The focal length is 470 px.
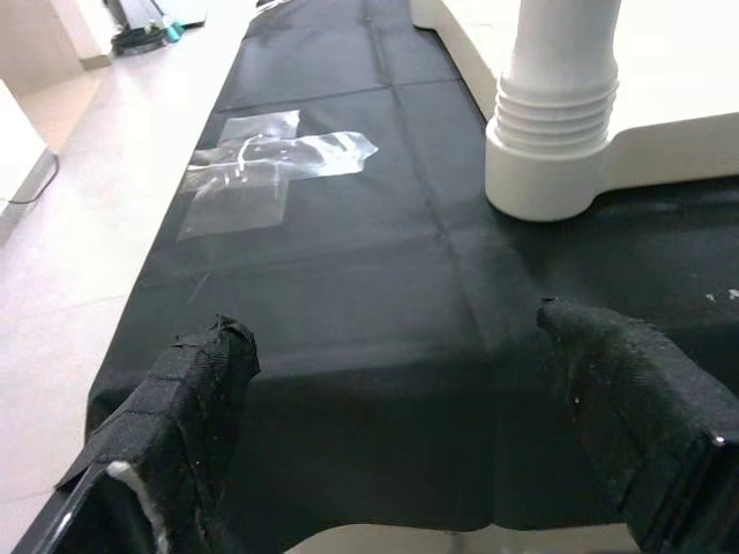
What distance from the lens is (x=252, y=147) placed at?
281 mm

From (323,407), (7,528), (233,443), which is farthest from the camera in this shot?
(7,528)

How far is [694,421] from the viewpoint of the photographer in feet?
0.200

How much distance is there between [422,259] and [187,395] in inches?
5.12

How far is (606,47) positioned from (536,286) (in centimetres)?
8.5

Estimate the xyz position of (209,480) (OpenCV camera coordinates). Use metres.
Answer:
(-0.027, 0.033, 0.076)

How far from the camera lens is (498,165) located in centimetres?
19.6

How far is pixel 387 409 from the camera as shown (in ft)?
0.503

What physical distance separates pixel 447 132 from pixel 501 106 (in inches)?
3.42

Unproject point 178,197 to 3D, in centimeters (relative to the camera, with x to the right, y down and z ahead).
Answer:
(-10.6, -4.3, 24.7)

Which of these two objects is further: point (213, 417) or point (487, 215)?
point (487, 215)

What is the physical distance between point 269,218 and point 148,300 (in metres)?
0.065

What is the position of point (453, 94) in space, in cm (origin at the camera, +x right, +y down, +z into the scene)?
(5.0, -12.1, 30.7)

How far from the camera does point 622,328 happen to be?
8.1cm

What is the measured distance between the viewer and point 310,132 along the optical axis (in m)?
0.289

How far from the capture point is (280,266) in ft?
0.645

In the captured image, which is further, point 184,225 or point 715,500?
point 184,225

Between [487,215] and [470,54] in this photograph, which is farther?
[470,54]

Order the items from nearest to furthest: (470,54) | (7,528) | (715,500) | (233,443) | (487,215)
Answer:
(715,500) → (233,443) → (487,215) → (470,54) → (7,528)

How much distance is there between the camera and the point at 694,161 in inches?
7.73

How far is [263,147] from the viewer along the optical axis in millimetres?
279

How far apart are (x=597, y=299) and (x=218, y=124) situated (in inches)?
10.37
